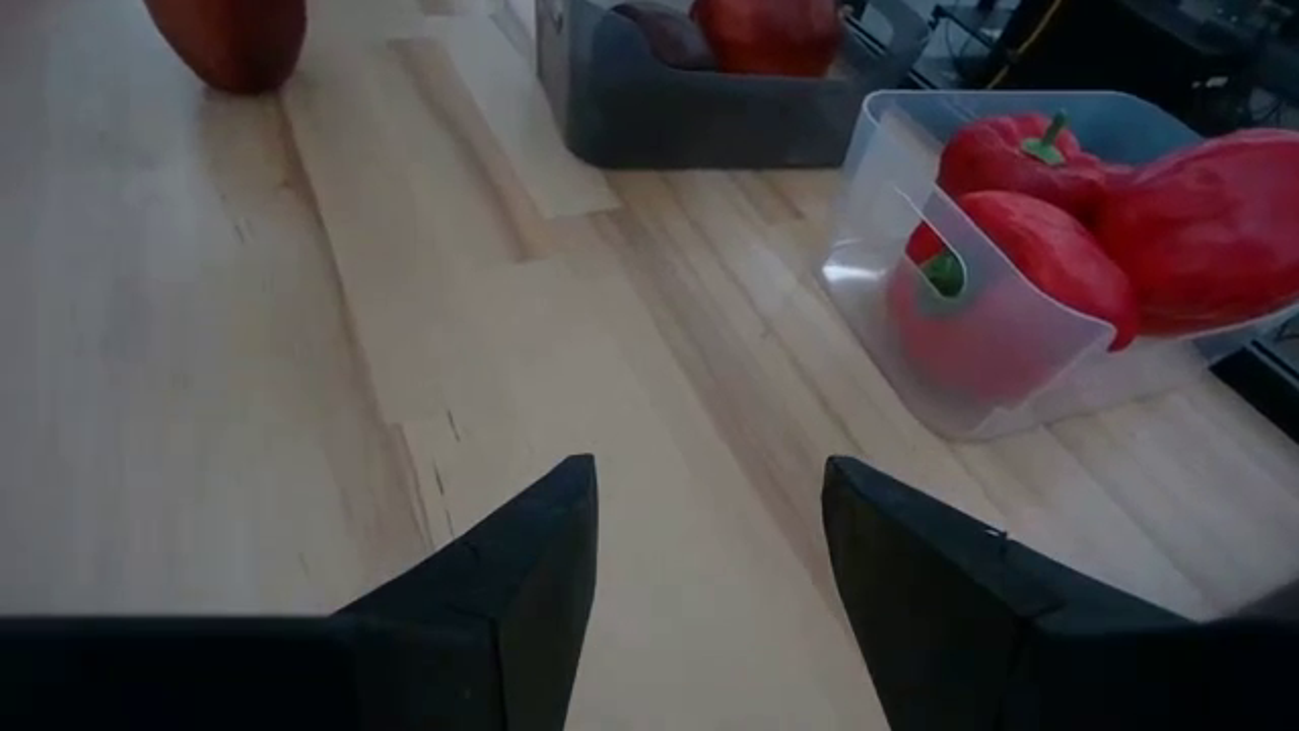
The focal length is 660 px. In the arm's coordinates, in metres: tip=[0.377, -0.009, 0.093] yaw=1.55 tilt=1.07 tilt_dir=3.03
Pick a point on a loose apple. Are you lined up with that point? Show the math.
Loose apple: at (226, 37)
Going straight down, the gripper lands at: (631, 673)
Gap right in the image ≈ -0.195 m
Gap up in the image ≈ 0.244 m
Image right, in the arm's axes = (cos(yaw), sin(yaw)) = (cos(1.55), sin(1.55)) = (0.021, 1.000)
Image up, in the arm's axes = (-sin(yaw), cos(yaw)) = (-1.000, 0.021)
Move = gap right × image right + gap up × image up = -0.195 × (0.021, 1.000) + 0.244 × (-1.000, 0.021) = (-0.248, -0.190) m
Target = tip + move = (0.377, -0.009) + (-0.248, -0.190) = (0.129, -0.199) m
Distance to move = √((-0.248)² + (-0.190)²) = 0.312 m
Lined up (within 0.02 m)? 0.312 ≥ 0.02, so no
